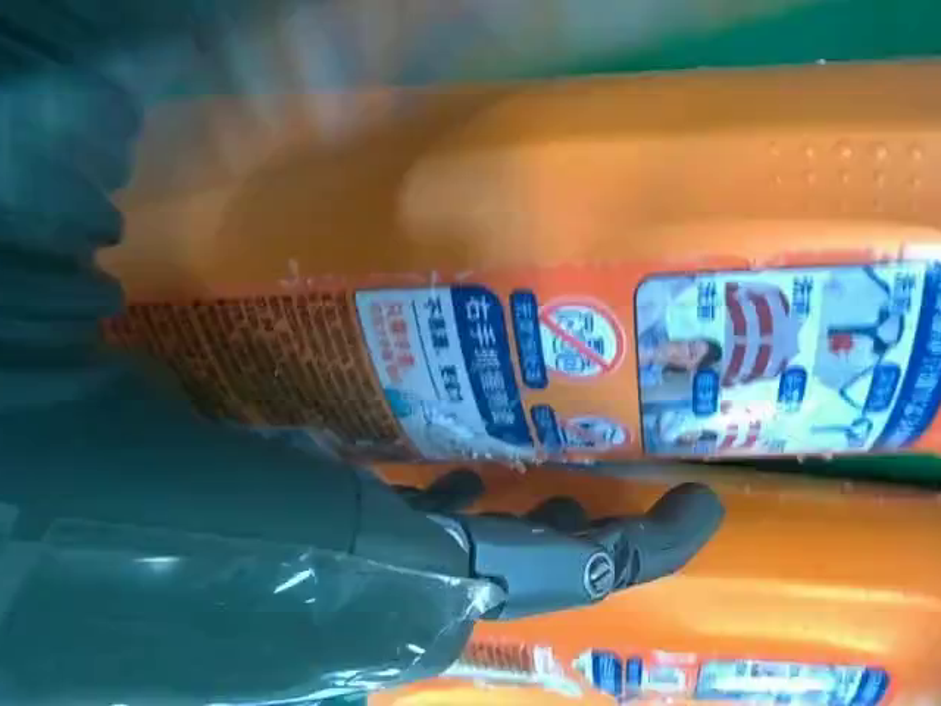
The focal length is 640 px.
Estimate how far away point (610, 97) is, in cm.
10.4
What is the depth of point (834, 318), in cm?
10.7
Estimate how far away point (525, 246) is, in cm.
10.8
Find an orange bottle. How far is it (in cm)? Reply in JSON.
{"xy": [818, 258], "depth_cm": 10.3}
